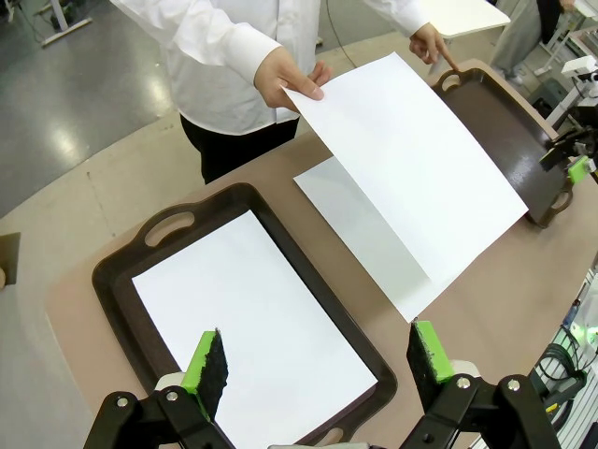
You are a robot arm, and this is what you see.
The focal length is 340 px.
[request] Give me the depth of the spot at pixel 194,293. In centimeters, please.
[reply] 46 cm
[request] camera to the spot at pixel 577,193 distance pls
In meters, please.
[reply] 0.63 m
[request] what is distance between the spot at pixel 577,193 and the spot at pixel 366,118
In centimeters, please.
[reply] 66 cm
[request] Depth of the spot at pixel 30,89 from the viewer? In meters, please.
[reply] 1.69 m
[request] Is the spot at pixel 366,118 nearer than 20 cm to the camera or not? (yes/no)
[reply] no
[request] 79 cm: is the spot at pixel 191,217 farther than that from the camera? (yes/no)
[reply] no
